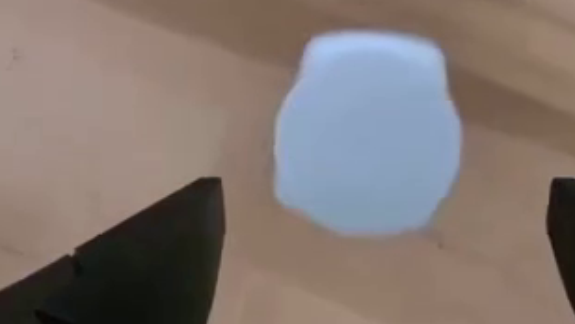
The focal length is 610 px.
i need the depth for the white-capped bottle at pixel [367, 133]
Roughly is fine.
13 centimeters
the depth at the spot at [173, 209]? Roughly is fine.
9 centimeters
Please report the distance between the lens and the spot at [120, 56]. Roughly is fine.
22 centimeters
